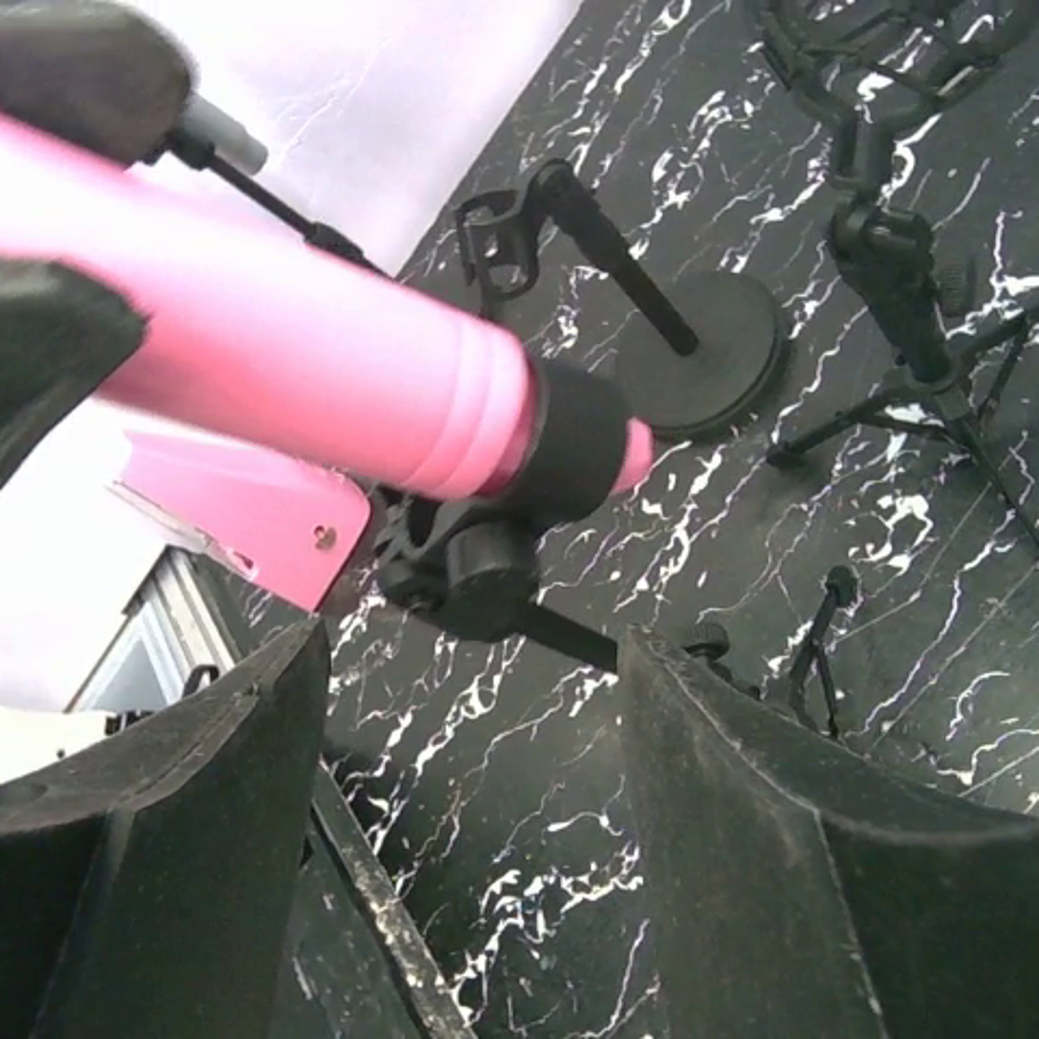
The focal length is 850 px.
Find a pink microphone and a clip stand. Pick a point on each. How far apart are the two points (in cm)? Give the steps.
Pink microphone: pixel (278, 347), depth: about 12.0 cm
Clip stand: pixel (702, 347), depth: about 52.9 cm
Gap in the image plane: about 18.9 cm
Depth gap = 52.9 - 12.0 = 40.9 cm
Straight-line distance = sqrt(gap in the image plane^2 + depth gap^2) = sqrt(18.9^2 + 40.9^2) = 45.1 cm
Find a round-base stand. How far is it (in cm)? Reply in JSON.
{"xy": [706, 390], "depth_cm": 51.9}
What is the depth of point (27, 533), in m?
0.815
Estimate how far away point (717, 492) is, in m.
0.511
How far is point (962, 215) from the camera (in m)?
0.469
